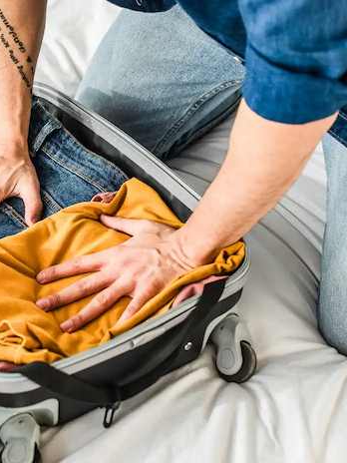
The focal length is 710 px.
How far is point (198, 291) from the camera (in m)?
0.82
